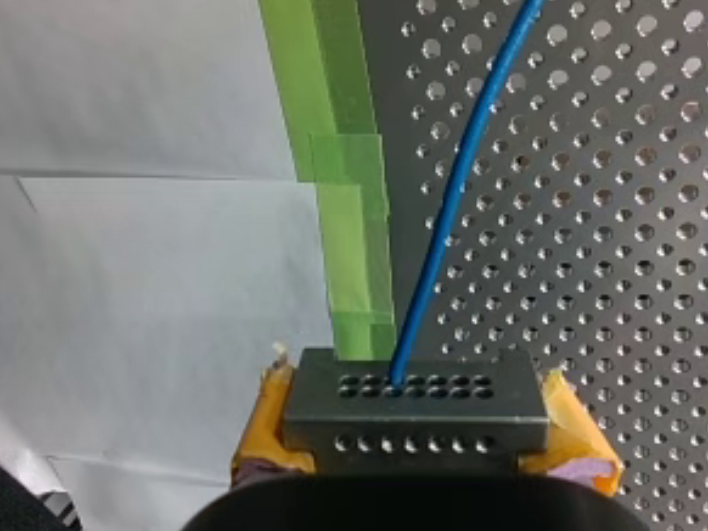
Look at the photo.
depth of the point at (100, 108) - 43.5 centimetres
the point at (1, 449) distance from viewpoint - 62.3 centimetres
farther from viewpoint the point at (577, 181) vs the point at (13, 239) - the point at (13, 239)
